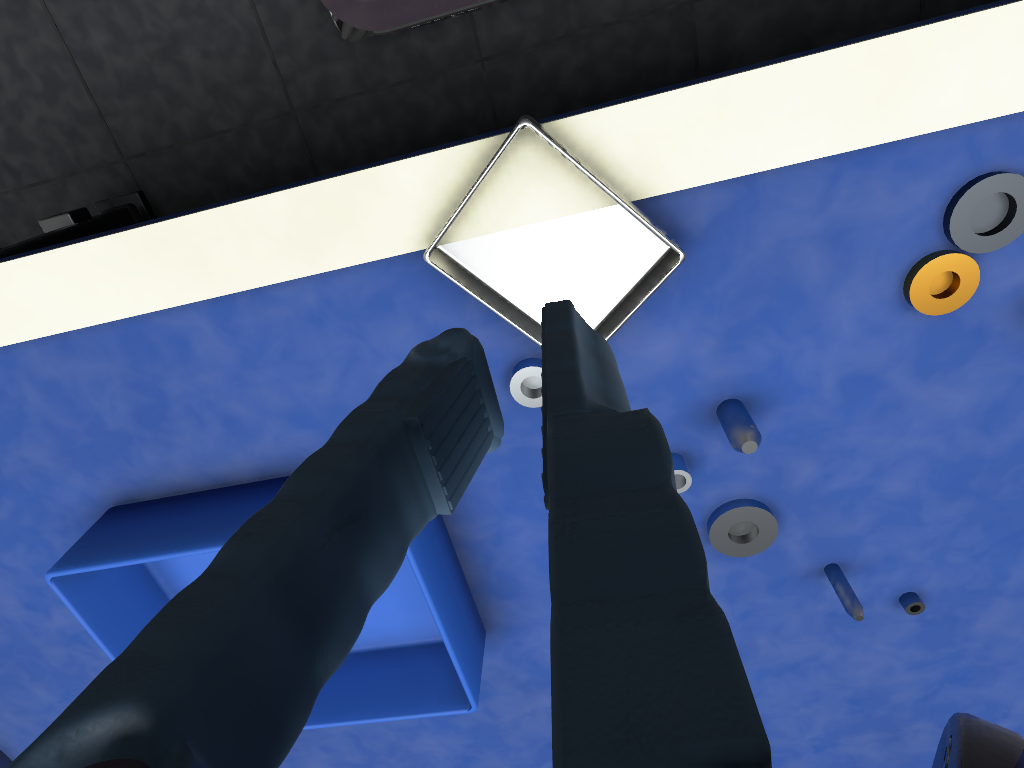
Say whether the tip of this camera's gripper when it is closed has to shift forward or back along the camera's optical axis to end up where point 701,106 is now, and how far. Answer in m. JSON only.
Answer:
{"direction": "forward", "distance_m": 0.238}

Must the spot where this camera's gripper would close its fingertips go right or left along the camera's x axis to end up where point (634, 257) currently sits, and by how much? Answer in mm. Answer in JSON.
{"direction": "right", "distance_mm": 88}

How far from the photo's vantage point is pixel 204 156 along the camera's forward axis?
4.509 ft

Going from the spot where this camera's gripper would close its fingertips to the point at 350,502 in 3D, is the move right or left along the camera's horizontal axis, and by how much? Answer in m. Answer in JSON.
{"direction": "left", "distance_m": 0.046}

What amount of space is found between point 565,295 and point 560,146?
125 millimetres

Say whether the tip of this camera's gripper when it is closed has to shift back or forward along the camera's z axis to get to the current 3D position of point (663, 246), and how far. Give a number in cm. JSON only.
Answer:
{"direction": "forward", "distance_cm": 29.0}

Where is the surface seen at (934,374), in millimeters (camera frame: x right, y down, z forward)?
(372, -8, 528)

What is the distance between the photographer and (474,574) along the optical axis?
0.674 m

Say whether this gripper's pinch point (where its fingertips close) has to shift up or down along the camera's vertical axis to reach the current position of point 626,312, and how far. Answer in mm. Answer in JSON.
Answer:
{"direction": "up", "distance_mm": 48}

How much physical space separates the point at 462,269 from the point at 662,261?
0.535 ft

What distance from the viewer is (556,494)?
0.100m

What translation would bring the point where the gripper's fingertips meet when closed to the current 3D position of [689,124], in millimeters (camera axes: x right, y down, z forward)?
(117, -180, 244)

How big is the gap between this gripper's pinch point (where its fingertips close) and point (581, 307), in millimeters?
327

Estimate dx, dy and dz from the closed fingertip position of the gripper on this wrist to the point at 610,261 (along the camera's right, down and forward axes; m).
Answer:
(0.068, -0.091, 0.298)

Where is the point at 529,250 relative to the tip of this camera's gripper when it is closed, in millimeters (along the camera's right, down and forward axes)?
(2, -100, 297)

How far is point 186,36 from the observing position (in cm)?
126.0

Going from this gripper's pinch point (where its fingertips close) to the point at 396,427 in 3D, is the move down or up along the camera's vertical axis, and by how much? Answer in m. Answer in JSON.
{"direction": "down", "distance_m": 0.020}

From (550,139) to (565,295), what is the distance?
0.131m

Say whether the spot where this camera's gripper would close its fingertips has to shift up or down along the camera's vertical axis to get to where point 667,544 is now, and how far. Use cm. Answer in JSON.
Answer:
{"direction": "down", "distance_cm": 3.2}

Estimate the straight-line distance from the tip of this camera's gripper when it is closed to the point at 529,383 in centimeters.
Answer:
36.1
